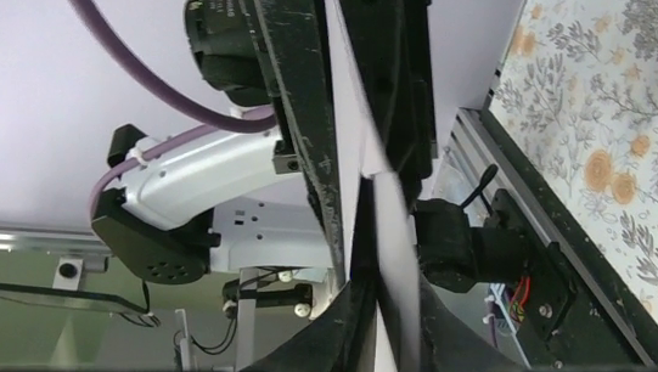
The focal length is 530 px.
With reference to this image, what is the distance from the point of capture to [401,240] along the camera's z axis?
0.111m

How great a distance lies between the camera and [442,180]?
0.865 metres

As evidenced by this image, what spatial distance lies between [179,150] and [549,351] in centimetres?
40.2

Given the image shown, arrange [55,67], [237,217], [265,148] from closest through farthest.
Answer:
[265,148] < [237,217] < [55,67]

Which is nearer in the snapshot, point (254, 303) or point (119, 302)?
point (119, 302)

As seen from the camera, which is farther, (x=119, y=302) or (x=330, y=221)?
(x=119, y=302)

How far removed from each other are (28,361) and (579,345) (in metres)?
3.482

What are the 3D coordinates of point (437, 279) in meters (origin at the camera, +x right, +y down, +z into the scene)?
(0.113, 0.097, 0.535)

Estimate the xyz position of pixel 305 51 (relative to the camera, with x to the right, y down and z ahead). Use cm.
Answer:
(-0.8, -5.0, 20.0)

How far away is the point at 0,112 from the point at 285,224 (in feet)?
1.574

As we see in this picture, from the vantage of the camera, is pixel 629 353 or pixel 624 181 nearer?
pixel 629 353

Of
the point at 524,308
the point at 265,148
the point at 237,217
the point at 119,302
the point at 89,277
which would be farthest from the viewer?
the point at 89,277

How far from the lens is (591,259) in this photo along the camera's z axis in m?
0.468

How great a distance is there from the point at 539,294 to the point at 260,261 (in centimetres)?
29.2

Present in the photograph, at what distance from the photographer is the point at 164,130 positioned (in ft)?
2.589

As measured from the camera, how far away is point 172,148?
42.8 cm

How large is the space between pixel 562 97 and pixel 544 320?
0.236 meters

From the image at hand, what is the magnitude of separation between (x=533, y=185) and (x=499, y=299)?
15.1cm

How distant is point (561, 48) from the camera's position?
0.552 metres

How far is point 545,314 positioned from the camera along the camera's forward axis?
1.703ft

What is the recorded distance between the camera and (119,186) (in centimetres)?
44.0

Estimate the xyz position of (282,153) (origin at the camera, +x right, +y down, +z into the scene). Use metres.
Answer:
(-0.022, -0.015, 0.262)

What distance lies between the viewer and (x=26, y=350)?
315.6cm
